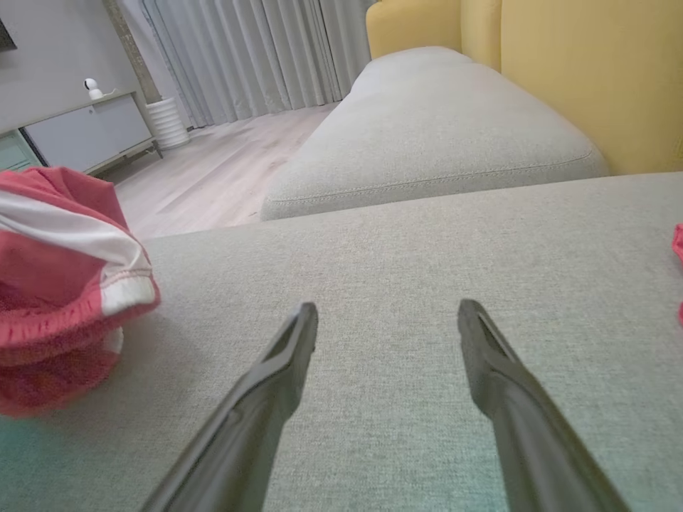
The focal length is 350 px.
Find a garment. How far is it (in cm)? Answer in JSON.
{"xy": [42, 279], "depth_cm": 14.8}
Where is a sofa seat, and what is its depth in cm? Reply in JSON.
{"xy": [437, 130], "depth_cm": 59.7}
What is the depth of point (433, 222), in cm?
31.0
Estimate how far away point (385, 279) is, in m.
0.242
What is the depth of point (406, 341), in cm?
19.4
